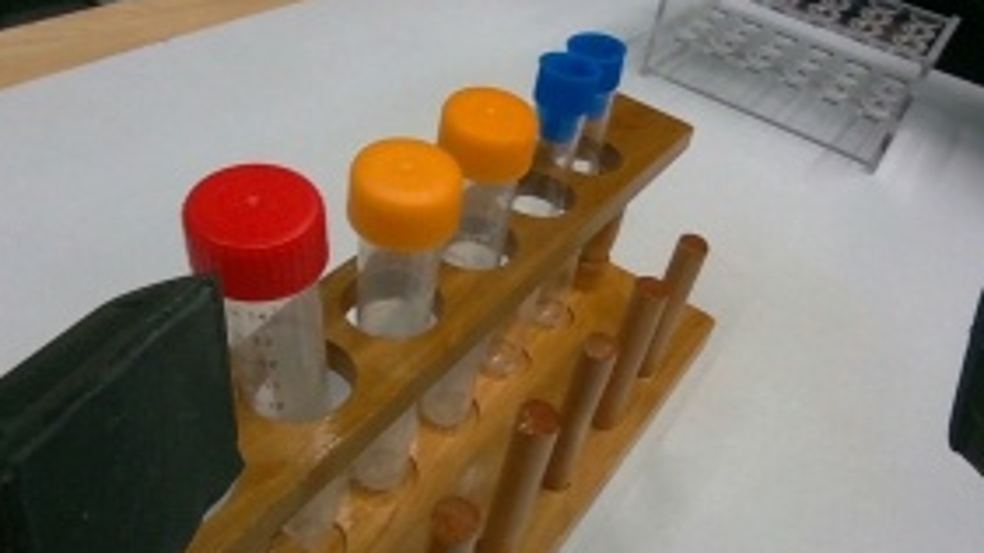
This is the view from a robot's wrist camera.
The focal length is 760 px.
Grasp planning: width of the red cap, in inches?

0.8

